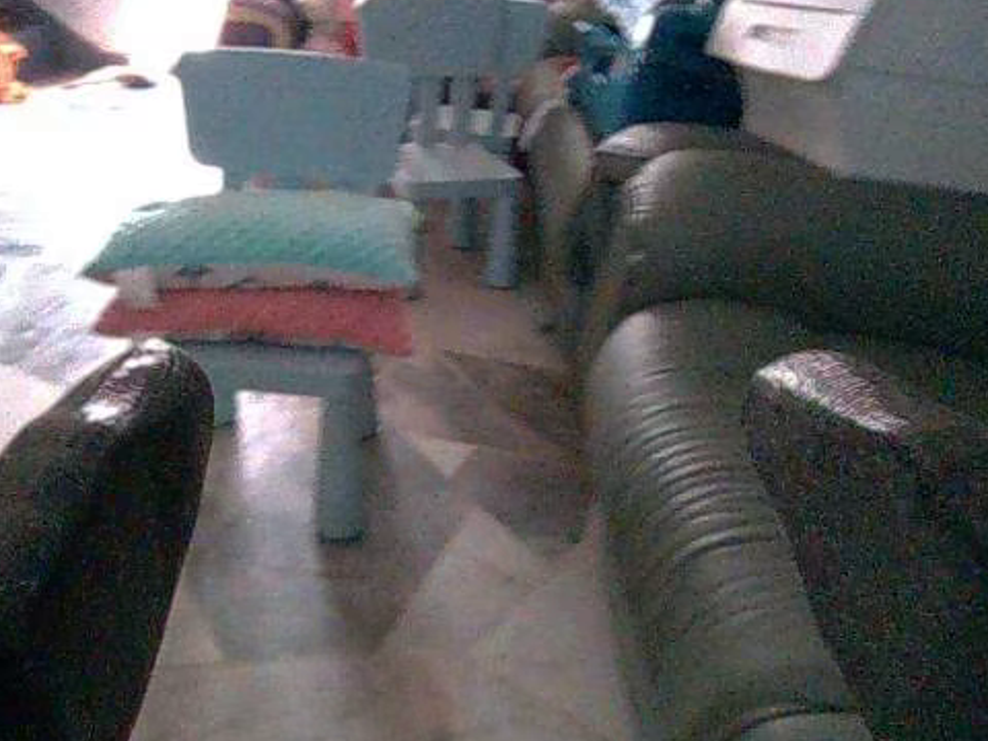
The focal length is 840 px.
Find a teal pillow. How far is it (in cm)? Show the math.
Location: (272, 237)
Edge pixels: (110, 239), (414, 239)
Apparent size = 414 - 110 = 304 px
Real size ≈ 40.9 cm
Distance from the camera = focal length × real size / apparent size = 840 × 40.9 / 304 = 113.0 cm
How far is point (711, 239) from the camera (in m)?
1.00
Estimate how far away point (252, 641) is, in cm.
108.6
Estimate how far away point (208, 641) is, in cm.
108.1
